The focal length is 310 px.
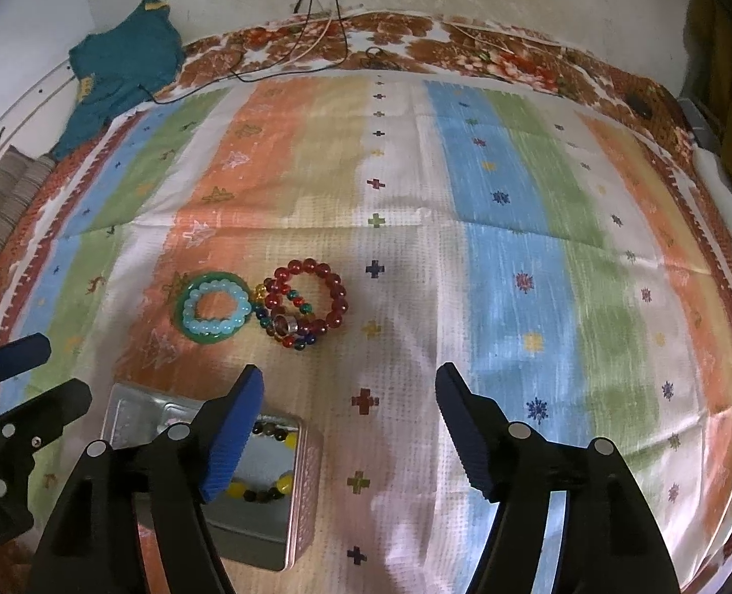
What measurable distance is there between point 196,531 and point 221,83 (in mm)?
747

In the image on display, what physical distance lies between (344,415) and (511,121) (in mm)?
500

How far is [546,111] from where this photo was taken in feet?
1.479

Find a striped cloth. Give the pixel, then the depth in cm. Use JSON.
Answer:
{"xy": [506, 248], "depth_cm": 27.8}

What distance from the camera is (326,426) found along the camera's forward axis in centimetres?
21.0

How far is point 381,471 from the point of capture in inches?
7.25

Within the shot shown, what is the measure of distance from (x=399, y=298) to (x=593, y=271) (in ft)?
0.736

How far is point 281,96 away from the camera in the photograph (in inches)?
17.43

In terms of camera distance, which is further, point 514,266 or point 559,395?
point 514,266

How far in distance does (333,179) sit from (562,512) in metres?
0.395

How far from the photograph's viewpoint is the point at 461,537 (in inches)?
6.32

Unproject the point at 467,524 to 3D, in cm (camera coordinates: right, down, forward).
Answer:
(7.3, 15.9, 16.6)

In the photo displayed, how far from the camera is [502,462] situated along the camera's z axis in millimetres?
69

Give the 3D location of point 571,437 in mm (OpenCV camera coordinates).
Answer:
(171, 116, 196)

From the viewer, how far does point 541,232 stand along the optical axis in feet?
0.967

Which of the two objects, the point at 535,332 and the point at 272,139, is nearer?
the point at 535,332

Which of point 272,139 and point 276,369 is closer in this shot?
point 276,369

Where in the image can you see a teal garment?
[123, 71]

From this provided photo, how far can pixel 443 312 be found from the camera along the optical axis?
250mm
